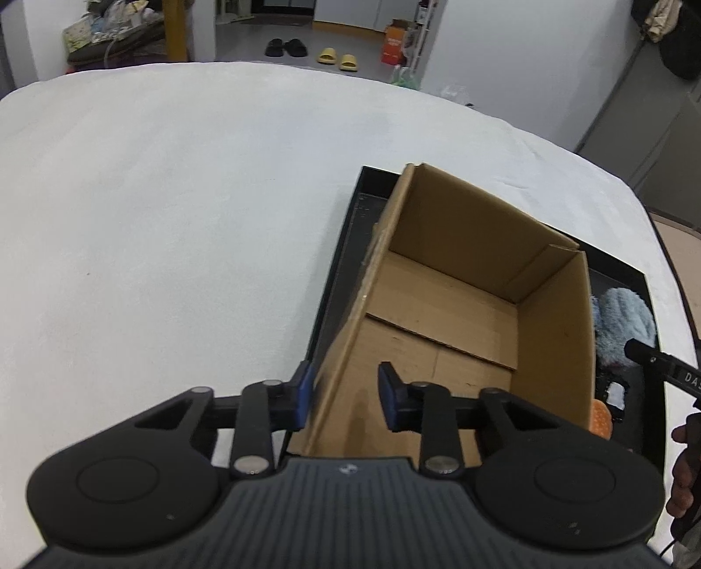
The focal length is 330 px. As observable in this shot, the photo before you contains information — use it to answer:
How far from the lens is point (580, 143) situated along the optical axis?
4.149ft

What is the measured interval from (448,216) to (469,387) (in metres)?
0.128

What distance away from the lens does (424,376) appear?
224mm

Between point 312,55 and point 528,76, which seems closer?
point 528,76

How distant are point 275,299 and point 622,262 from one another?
0.453m

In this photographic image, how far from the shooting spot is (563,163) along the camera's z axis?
1.664 feet

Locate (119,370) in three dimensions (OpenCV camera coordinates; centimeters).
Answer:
(-17.6, 6.3, 20.7)

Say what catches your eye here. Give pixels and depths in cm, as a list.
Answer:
- empty cardboard box (460,228): 23.4 cm
- orange carton (394,44): 156.9 cm
- white fleecy cover (175,218): 29.2 cm
- black tray (346,245): 29.9 cm

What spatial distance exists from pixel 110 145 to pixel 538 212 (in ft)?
2.023

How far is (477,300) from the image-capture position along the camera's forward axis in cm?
26.6

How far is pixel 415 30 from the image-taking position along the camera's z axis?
1.372 meters

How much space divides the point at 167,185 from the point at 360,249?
0.227 meters

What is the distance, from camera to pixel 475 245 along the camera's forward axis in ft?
0.790

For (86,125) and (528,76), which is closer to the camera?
(86,125)

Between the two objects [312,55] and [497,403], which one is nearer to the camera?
[497,403]

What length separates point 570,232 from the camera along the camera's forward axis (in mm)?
392

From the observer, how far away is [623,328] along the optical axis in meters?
0.237

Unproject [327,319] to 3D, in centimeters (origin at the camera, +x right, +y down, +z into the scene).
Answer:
(-1.4, 2.3, 25.5)
